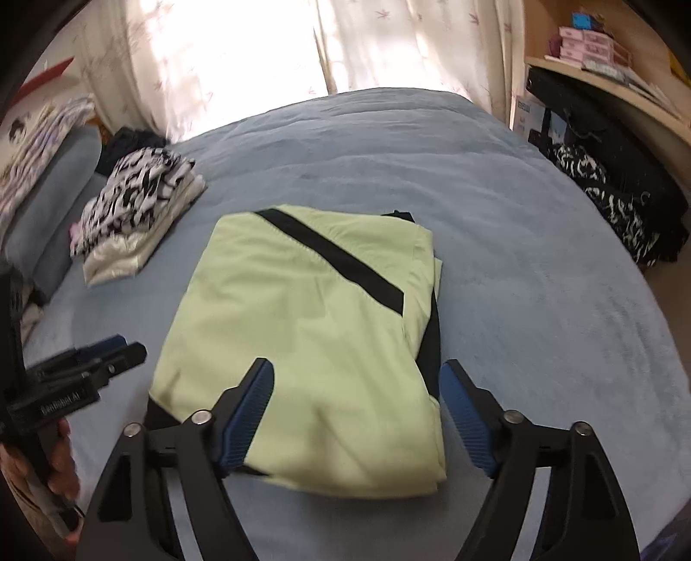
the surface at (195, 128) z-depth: 1.39 m
